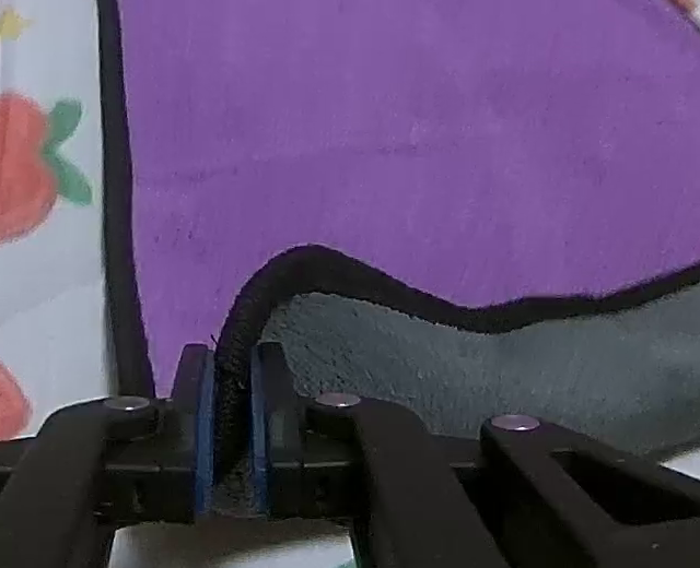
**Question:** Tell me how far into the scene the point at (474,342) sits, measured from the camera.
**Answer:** 21.4 centimeters, roughly.

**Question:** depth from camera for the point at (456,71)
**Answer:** The point at (456,71) sits about 32.5 centimeters away.

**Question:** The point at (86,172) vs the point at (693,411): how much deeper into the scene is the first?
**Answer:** 5.0 centimeters more distance.

